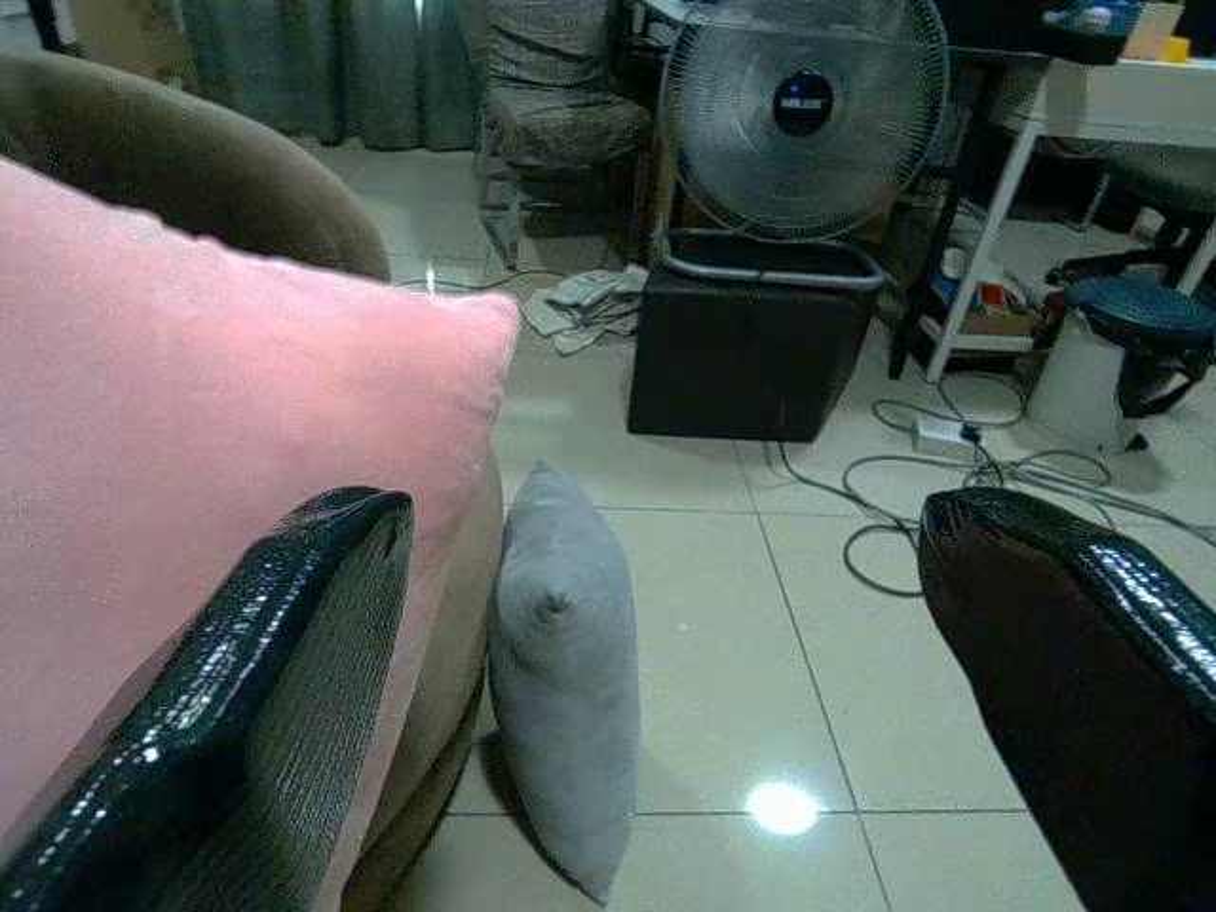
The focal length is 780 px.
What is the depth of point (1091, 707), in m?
0.073
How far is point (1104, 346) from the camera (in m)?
1.457
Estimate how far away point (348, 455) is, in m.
0.274
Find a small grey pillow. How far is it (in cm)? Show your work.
Position in the image: (561, 705)
Endpoints: (489, 684), (637, 684)
Apparent span = 637 − 489 = 148 px
True span ≈ 14.5 cm
Depth = focal length × true span ÷ apparent span = 780 × 14.5 ÷ 148 = 76.4 cm
